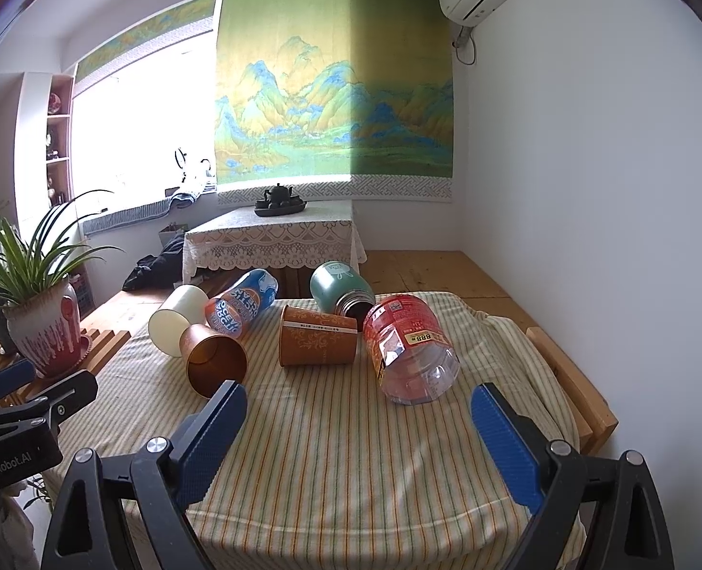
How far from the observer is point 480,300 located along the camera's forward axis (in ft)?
3.908

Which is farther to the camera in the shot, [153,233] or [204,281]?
[153,233]

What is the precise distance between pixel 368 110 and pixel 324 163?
41.4 cm

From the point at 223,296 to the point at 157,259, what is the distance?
4.236 ft

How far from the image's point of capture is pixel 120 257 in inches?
70.38

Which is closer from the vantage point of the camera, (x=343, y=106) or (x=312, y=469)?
(x=312, y=469)

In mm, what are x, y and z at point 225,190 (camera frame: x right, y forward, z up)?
(-788, 1682, 605)

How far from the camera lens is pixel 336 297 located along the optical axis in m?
0.389

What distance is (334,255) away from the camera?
1130 mm

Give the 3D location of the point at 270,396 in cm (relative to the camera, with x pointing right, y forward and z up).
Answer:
(-8.8, 29.4, -11.9)

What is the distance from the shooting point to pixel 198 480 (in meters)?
0.061

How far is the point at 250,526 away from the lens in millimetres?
155

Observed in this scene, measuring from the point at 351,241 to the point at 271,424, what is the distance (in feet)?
2.944

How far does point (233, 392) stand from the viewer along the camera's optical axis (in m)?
0.096

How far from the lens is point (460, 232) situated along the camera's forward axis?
1803 mm

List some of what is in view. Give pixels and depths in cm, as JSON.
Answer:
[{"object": "red plastic jar", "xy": [406, 345], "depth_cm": 25.3}, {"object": "blue bottle", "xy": [241, 308], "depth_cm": 38.7}, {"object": "cream cup", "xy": [177, 312], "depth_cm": 33.0}, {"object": "teal flask", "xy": [340, 287], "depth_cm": 39.3}]

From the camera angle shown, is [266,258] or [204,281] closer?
[266,258]

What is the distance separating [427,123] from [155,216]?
6.106 ft
